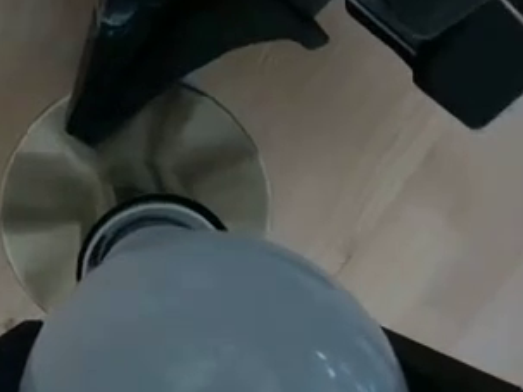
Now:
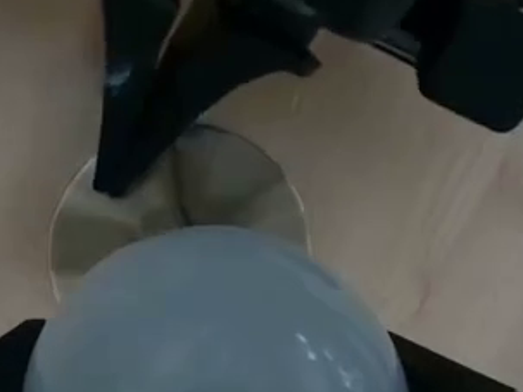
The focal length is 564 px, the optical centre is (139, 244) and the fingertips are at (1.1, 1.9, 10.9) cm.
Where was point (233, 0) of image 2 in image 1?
out of view
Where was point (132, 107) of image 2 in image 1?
[123, 51]
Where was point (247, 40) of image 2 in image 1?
[262, 0]
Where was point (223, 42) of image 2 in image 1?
out of view
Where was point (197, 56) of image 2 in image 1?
[211, 9]
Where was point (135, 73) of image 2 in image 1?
[137, 15]
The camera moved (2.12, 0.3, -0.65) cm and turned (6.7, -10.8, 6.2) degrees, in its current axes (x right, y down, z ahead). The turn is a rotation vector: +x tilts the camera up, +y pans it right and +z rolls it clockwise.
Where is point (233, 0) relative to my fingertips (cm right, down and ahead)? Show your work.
Match in image 1: out of view, so can't triangulate
Depth by eye ~ 15.1 cm
Right of the camera = (x - centre x) * depth / focal length = (233 - 139) * 15.1 / 564 = 2.5 cm
Down from the camera = (y - centre y) * depth / focal length = (0 - 244) * 15.1 / 564 = -6.5 cm
Offset = (right, down, depth) - fingertips = (2.5, -6.5, 15.1) - (1.1, 1.9, 10.9) = (1.4, -8.4, 4.2) cm
Is that point where the fingertips would close? no
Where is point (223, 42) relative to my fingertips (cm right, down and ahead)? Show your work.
Match in image 1: out of view, so can't triangulate
Depth by eye ~ 15.0 cm
Right of the camera = (x - centre x) * depth / focal length = (223 - 139) * 15.0 / 564 = 2.2 cm
Down from the camera = (y - centre y) * depth / focal length = (42 - 244) * 15.0 / 564 = -5.4 cm
Offset = (right, down, depth) - fingertips = (2.2, -5.4, 15.0) - (1.1, 1.9, 10.9) = (1.1, -7.3, 4.1) cm
Is that point where the fingertips would close? no
